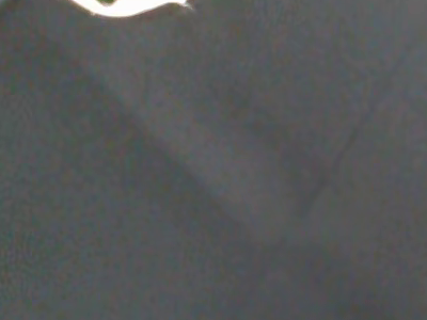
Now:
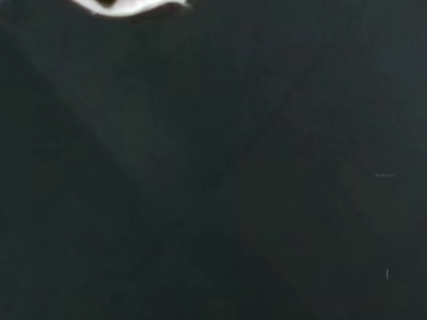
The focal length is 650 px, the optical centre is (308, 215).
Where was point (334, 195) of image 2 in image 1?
out of view
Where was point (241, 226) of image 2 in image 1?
[343, 242]
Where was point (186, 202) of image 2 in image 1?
[283, 222]
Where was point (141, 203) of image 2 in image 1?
[239, 228]
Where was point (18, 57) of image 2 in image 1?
[104, 96]
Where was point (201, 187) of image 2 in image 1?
[296, 206]
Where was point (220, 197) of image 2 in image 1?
[317, 215]
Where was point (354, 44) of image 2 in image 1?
out of view
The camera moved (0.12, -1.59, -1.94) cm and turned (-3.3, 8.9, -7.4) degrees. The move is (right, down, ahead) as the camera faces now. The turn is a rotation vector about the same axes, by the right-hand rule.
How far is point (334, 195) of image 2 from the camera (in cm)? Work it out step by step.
In image 1: out of view, so can't triangulate
Depth by eye ≈ 51.2 cm
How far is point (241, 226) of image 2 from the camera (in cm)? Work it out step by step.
In image 1: (343, 242)
Lens distortion: small
Corrected for the turn = (343, 242) rotated by (3.3, -8.9, 7.4) degrees = (241, 202)
Shift in y = 202 − 226 = -24 px
Pixels from centre = 202 − 215 = -13 px
Depth = (focal length × move down − pixels from centre × move ahead) ÷ shift = (650 × (-1.59) − (-13) × (-1.94)) ÷ (-24) = (-1033.5 − 25.22) ÷ (-24) = -1058.72 ÷ (-24) = 44.1 cm
